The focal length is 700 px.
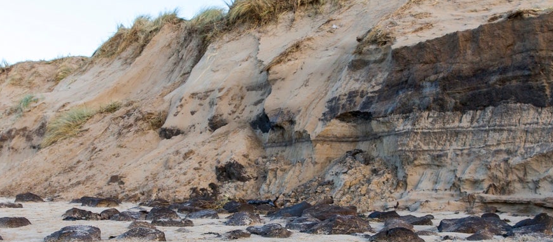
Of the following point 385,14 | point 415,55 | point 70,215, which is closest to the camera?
point 70,215

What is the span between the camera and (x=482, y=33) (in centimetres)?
863

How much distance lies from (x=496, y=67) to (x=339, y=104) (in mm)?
2338

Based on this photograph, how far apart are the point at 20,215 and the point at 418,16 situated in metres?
6.02

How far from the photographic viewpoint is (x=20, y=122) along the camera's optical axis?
16628 millimetres

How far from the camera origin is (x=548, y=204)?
7.34m

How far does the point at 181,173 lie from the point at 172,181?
0.62 feet

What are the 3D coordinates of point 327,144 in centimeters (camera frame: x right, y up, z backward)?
(74, -34, -1008)

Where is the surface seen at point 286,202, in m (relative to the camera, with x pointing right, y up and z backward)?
(0.13, -1.15, -9.80)

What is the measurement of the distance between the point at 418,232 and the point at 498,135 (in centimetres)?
297

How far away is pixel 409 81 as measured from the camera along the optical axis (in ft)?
30.2

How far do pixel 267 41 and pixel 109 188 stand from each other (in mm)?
4013

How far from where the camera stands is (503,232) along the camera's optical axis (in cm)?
566

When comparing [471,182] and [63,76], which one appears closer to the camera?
[471,182]

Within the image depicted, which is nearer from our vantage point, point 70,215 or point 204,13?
point 70,215

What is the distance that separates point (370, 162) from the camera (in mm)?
9524

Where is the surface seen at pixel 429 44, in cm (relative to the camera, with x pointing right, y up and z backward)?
(198, 99, -909)

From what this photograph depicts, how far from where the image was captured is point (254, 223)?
276 inches

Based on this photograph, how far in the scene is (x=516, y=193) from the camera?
25.9 ft

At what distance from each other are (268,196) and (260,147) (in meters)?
1.23

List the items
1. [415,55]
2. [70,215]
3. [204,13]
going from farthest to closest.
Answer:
1. [204,13]
2. [415,55]
3. [70,215]

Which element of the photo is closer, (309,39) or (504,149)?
(504,149)

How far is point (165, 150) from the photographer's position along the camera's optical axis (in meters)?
12.4
